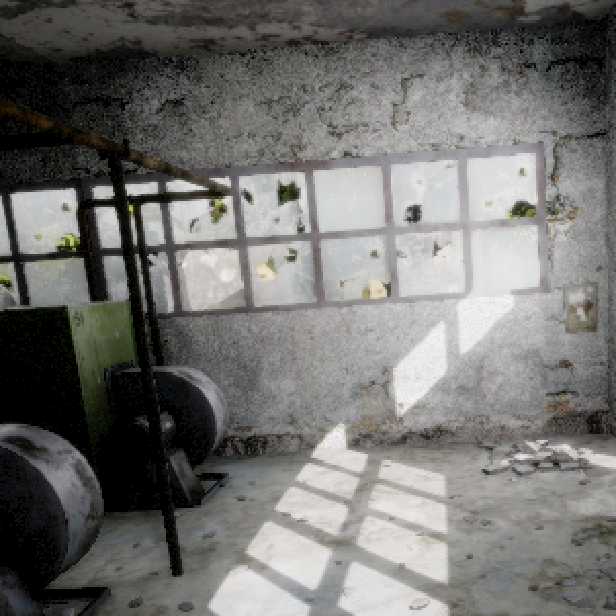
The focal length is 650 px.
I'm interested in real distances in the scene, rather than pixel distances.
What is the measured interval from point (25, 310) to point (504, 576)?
23.6 feet

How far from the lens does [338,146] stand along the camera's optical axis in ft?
38.3

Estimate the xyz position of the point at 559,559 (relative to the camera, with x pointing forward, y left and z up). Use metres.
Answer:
(6.33, -2.67, -2.67)

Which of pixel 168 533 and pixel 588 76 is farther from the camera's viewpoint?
pixel 588 76

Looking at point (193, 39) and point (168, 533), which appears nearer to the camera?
point (168, 533)

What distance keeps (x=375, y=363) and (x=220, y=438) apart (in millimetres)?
3081

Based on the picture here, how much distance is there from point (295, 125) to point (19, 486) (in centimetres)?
764

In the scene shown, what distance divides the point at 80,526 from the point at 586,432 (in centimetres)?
851

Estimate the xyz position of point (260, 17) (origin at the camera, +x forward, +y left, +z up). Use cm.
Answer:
(1052, 56, 413)

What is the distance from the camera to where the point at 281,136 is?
1187cm

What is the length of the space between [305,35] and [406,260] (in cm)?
2333

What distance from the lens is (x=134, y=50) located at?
11.8m

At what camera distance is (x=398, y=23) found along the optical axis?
10800 mm

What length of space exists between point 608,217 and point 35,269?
68.3ft

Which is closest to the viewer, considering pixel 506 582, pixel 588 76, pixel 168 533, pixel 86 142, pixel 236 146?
pixel 506 582

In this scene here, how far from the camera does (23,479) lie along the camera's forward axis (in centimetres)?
623

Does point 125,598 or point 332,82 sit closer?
point 125,598

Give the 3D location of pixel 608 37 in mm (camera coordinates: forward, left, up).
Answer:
(10408, -4809, 4226)

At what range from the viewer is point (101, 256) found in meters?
12.7

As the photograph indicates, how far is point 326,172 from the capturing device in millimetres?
16591

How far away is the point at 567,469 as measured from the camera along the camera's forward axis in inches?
360

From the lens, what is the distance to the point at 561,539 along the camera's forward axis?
6.82 m

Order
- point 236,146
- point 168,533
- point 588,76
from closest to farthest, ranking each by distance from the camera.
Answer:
point 168,533 → point 588,76 → point 236,146
